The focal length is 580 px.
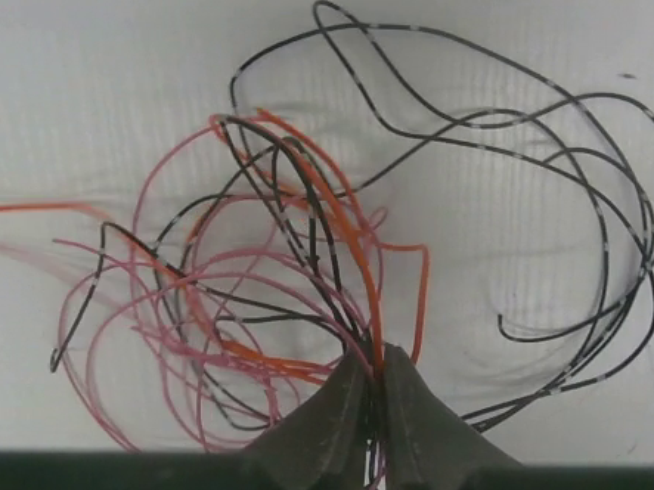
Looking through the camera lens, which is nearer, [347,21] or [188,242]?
[347,21]

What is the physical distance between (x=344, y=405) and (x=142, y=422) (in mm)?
170

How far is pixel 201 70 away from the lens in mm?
206

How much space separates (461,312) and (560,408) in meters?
0.057

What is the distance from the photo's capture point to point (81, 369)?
0.243 meters

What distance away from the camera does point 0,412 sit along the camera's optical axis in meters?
0.252

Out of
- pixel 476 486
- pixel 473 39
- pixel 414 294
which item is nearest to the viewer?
pixel 476 486

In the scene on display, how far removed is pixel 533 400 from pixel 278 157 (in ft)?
0.439

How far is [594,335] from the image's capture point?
20.5cm

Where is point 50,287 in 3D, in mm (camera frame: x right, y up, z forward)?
(-107, -17, 234)

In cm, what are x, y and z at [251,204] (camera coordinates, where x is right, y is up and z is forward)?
(-2.6, 1.5, 21.3)

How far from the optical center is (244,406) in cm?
23.3

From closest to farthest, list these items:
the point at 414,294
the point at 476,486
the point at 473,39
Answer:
the point at 476,486, the point at 473,39, the point at 414,294

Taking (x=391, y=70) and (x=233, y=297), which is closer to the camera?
(x=391, y=70)

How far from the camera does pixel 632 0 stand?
0.182 metres

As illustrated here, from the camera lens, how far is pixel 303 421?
0.093 meters

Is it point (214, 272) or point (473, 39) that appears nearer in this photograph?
point (473, 39)

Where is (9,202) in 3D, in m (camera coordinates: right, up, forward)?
(-0.118, 0.015, 0.227)

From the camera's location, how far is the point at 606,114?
0.188 m

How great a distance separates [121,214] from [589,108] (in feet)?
0.557

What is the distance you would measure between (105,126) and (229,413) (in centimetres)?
11.9

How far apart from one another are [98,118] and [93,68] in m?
0.017

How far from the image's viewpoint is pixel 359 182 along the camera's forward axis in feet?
0.674
